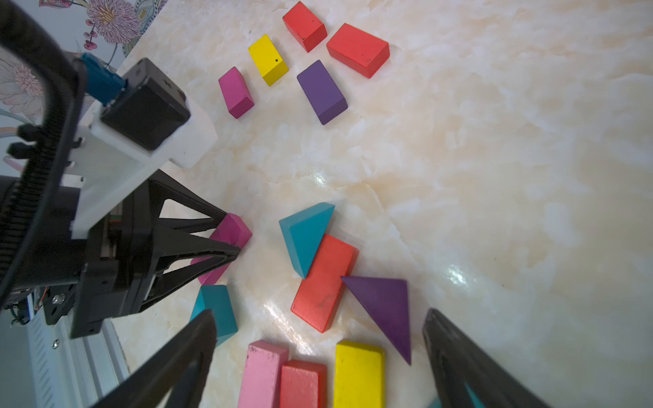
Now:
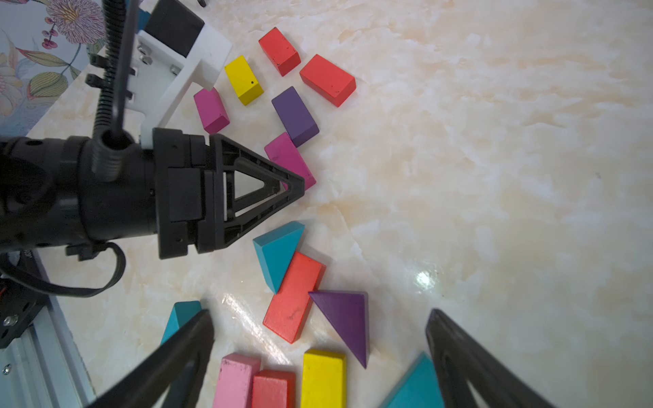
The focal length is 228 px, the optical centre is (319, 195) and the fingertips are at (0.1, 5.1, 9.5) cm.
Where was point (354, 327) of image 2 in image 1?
[394, 317]
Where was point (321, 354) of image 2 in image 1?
[355, 346]
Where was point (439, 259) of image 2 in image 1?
[497, 243]
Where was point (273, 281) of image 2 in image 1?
[302, 265]
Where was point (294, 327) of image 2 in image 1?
[325, 315]
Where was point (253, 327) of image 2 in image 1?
[280, 314]
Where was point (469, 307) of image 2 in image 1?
[538, 298]
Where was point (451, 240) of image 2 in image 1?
[511, 220]
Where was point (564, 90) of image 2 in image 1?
out of view
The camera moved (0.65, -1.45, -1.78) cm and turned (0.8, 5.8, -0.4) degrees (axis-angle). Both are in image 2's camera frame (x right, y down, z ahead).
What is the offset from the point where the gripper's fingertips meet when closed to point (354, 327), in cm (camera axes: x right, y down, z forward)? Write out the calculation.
Match in image 1: (394, 317)
Lens distortion: small
Without the rotation = (394, 317) rotated by (-0.8, -5.8, 0.4) degrees = (369, 318)
Disparity in x = 369 - 354 = 15 px
Pixels from centre = 369 - 319 = 50 px
Depth = (focal length * move right - pixels from centre * move ahead) / disparity = (228 * 0.65 - 50 * (-1.78)) / 15 = (148.2 - (-89)) / 15 = 237.2 / 15 = 15.8 cm
Right of the camera ~ 2.5 cm
Down from the camera ~ 8.5 cm
Offset = (right, down, depth) - fingertips = (2.5, 8.5, 15.8) - (0.1, 5.1, 9.5) = (2.4, 3.4, 6.3) cm
Would closing now pinch that exact spot? no
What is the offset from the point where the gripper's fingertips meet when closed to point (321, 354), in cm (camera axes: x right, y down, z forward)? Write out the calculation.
Match in image 1: (355, 346)
Lens distortion: small
Without the rotation = (355, 346) rotated by (-0.8, -5.8, 0.4) degrees = (331, 349)
Disparity in x = 331 - 321 = 10 px
Pixels from centre = 331 - 319 = 12 px
Depth = (focal length * move right - pixels from centre * move ahead) / disparity = (228 * 0.65 - 12 * (-1.78)) / 10 = (148.2 - (-21.36)) / 10 = 169.56 / 10 = 17.0 cm
Right of the camera ~ 0.2 cm
Down from the camera ~ 11.1 cm
Offset = (right, down, depth) - fingertips = (0.2, 11.1, 17.0) - (0.1, 5.1, 9.5) = (0.1, 6.0, 7.5) cm
Would closing now pinch that exact spot? no
